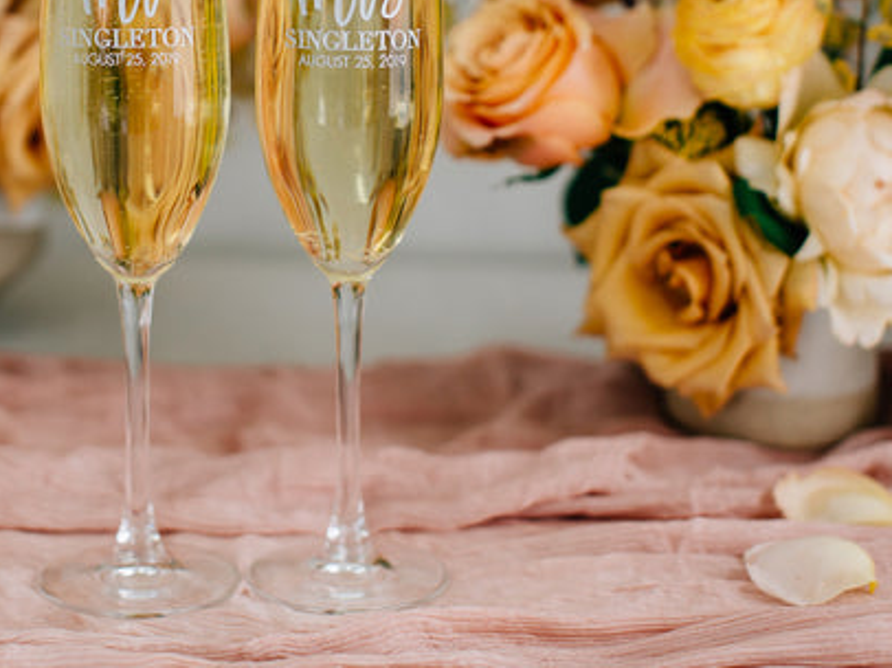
Of the etched champagne flute at 137,157 and the flower bouquet at 701,108, the more distant from the viewpoint is the flower bouquet.
Comparing the yellow rose at 688,280 and the surface at 346,95, the smaller distance from the camera belongs to the surface at 346,95.
Seen from the camera, the champagne flute stem at 348,433 lies at a depth of 0.729 m.
Seen from the camera, the surface at 728,225 lies at a depth of 0.780 m.
Measured from the camera, the surface at 370,69 is 0.680 m away.
